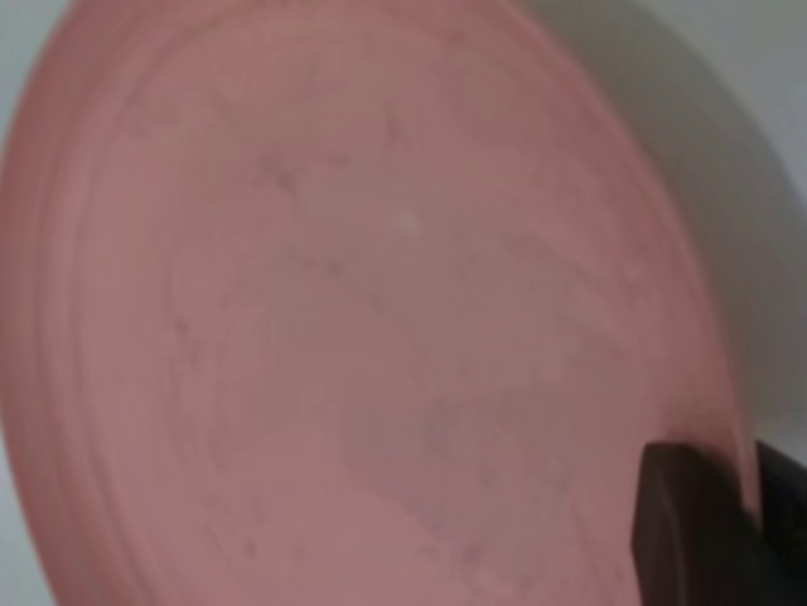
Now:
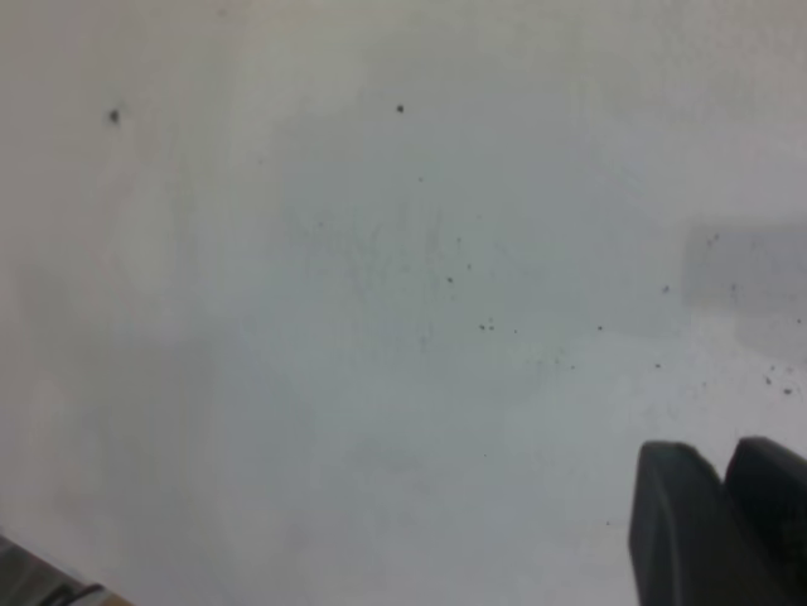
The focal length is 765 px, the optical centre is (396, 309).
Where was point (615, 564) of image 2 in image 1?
out of view
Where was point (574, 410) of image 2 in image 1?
out of view
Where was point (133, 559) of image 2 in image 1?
out of view
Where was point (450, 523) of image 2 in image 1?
out of view
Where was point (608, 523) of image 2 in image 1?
out of view
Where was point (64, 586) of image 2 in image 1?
out of view
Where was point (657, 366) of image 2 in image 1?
out of view
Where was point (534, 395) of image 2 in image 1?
out of view
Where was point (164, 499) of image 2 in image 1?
out of view
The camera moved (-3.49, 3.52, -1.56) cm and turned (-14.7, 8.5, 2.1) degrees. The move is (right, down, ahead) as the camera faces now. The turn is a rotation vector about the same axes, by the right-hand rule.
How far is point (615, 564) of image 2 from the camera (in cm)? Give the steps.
Match in image 1: out of view, so can't triangulate
Estimated depth ~ 22.2 cm
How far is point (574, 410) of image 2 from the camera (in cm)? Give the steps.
Match in image 1: out of view, so can't triangulate
Estimated depth ~ 21.1 cm
